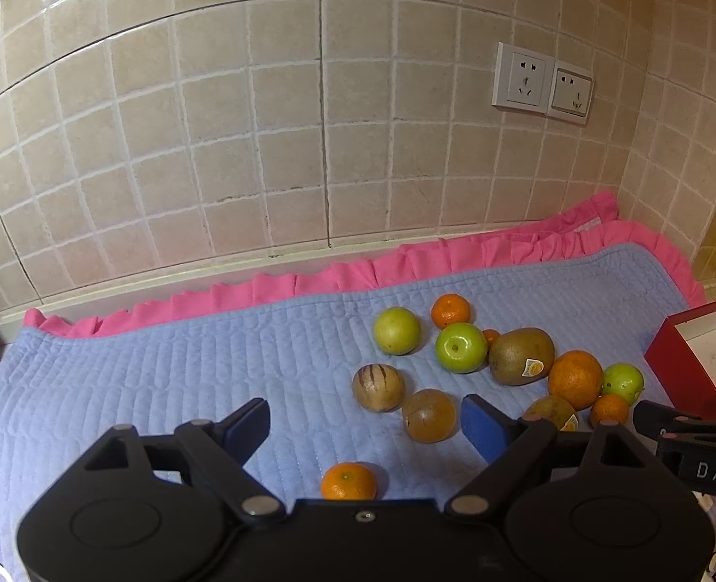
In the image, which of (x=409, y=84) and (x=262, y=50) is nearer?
(x=262, y=50)

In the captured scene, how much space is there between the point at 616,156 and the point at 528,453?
2.025ft

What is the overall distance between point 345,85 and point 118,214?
298mm

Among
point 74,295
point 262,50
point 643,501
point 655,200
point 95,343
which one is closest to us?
point 643,501

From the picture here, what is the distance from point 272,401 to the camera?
11.79 inches

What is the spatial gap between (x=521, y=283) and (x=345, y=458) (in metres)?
0.32

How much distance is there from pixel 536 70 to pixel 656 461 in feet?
1.51

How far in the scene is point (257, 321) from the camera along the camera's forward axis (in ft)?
1.21

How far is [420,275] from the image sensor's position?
43.2 cm

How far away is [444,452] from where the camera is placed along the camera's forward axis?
0.26 m

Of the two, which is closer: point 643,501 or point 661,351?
point 643,501

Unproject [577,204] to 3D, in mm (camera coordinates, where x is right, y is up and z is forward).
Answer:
(366, 152, 507)

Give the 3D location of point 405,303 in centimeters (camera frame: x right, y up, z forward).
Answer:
(5.4, -1.4, 40.2)

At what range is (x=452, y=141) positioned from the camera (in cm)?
40.2

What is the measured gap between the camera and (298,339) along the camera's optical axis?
354 mm

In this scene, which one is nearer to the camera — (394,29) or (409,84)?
(394,29)

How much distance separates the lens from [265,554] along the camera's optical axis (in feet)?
0.15

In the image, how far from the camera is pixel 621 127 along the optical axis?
422 mm

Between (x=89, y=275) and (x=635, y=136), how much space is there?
0.87m

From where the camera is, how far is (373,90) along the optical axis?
34.6 centimetres

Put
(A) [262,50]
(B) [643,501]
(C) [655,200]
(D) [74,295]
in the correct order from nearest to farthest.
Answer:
(B) [643,501] < (A) [262,50] < (D) [74,295] < (C) [655,200]

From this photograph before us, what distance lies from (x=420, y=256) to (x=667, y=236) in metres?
0.43

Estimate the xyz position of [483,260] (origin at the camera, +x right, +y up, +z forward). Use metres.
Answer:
(0.168, 0.043, 0.460)
